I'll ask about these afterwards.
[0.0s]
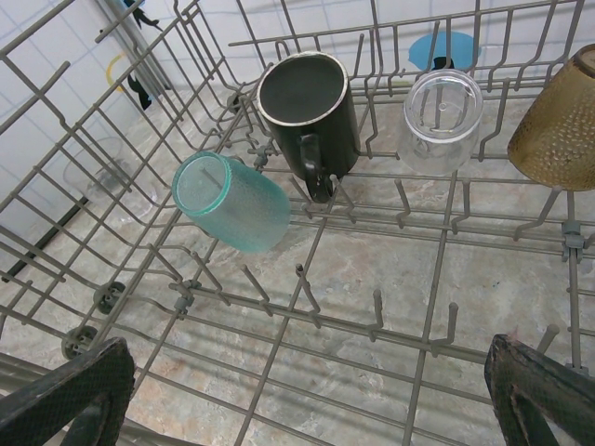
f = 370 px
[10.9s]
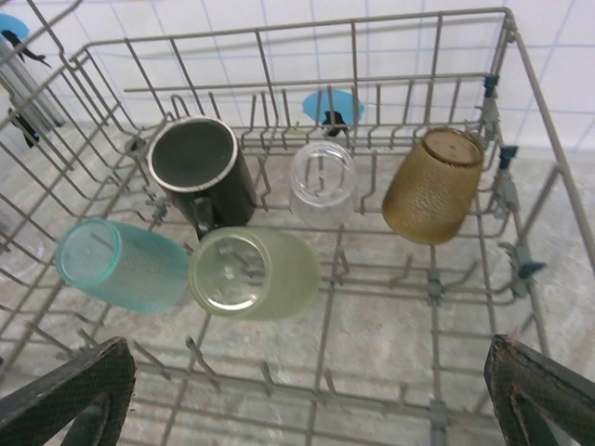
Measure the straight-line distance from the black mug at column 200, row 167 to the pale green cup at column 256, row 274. 0.128m
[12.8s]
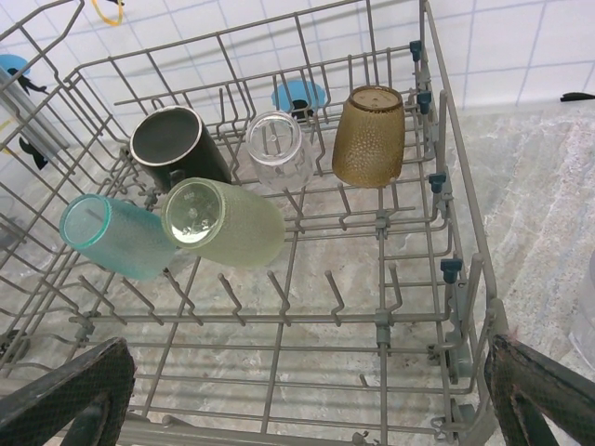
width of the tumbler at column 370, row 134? 0.065m
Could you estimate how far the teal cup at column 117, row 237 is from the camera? 0.342m
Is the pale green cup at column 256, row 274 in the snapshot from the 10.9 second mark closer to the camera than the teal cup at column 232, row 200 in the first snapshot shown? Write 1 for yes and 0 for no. 1
